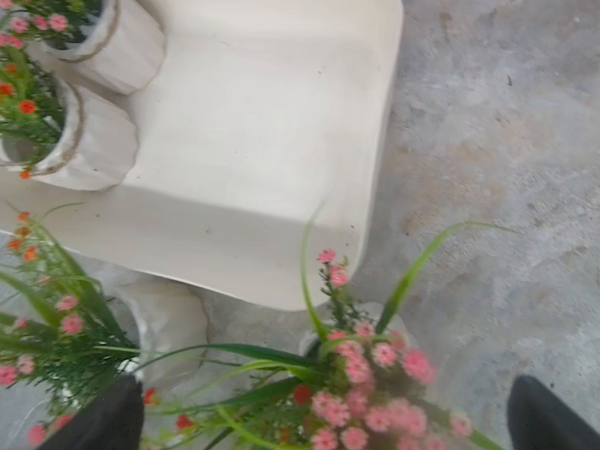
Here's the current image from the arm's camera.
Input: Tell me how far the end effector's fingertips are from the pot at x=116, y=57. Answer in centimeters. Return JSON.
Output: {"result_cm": 37.0}
